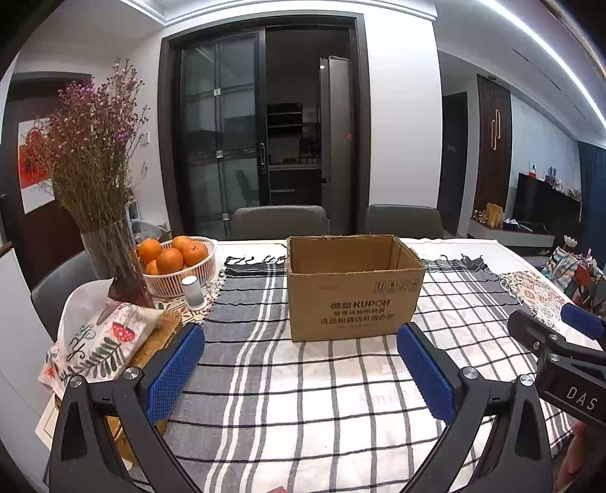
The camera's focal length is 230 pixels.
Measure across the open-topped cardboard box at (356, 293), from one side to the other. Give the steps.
Physical span ≈ 20.9 cm
Opposite edges: (354, 235), (358, 339)
Span in the image = √((358 - 354)² + (339 - 235)²) = 104 px
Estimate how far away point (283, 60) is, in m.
2.621
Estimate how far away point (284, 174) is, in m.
3.433
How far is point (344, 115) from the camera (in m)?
1.539
